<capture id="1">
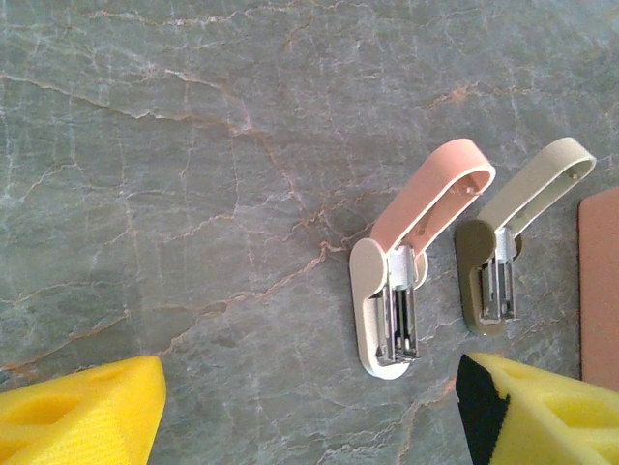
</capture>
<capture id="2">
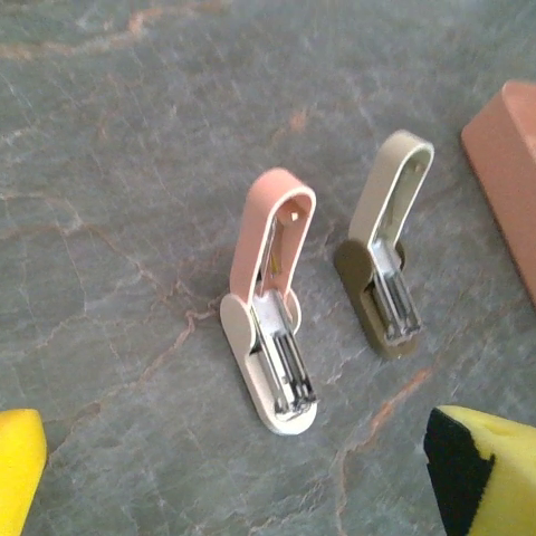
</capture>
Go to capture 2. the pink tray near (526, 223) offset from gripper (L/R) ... Right by 0.197 meters
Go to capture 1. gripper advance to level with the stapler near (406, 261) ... 0.085 meters
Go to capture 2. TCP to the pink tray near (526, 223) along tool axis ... 0.209 meters
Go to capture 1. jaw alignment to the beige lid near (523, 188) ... Right by 0.107 meters, up by 0.009 meters
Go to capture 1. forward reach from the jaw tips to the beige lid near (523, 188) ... 0.114 meters
